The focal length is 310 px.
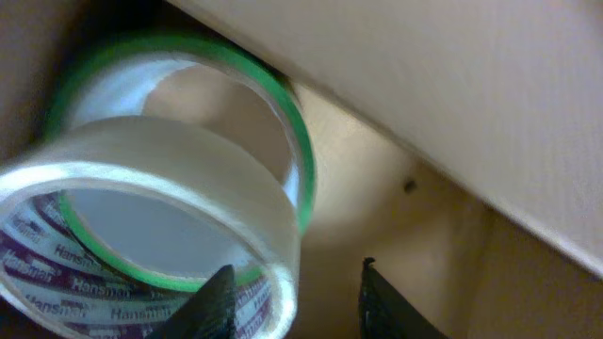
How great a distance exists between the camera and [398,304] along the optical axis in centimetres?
6.9

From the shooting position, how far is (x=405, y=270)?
0.17 metres

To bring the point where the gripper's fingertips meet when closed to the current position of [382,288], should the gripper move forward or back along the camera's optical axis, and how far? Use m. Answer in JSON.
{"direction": "back", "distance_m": 0.018}

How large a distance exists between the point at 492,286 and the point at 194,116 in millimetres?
153

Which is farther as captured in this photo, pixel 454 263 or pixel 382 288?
pixel 454 263

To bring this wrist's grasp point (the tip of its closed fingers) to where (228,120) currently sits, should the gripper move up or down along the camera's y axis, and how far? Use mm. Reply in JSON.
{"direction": "up", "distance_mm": 57}

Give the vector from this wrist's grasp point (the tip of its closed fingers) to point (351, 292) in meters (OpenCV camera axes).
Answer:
(0.031, 0.037, 0.081)

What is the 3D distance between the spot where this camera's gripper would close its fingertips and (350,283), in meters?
0.09

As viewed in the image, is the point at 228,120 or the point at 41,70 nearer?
the point at 41,70

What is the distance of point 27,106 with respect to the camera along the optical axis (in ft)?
0.30

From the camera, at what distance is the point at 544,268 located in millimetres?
117

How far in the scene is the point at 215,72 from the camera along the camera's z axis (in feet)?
0.44

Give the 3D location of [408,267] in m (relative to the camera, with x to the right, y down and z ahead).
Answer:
(0.062, 0.056, 0.172)

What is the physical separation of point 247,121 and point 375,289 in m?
0.09

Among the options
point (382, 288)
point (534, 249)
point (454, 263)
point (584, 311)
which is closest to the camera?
point (382, 288)

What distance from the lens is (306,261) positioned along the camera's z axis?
0.17 metres

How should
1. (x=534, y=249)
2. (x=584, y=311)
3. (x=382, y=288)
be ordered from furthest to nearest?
(x=534, y=249) → (x=584, y=311) → (x=382, y=288)

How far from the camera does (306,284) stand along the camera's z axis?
0.568 ft

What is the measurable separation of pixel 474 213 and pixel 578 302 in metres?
0.06

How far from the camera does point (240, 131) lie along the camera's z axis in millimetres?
144

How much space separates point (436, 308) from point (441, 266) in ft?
0.07

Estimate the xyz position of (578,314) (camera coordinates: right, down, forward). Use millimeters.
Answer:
(94, 49, 102)

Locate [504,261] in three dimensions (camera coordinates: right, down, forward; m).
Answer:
(0.090, 0.041, 0.133)

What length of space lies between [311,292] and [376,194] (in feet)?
0.23

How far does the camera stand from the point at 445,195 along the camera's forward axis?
0.16 metres

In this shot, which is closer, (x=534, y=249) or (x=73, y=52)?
(x=73, y=52)

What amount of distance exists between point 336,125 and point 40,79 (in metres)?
0.11
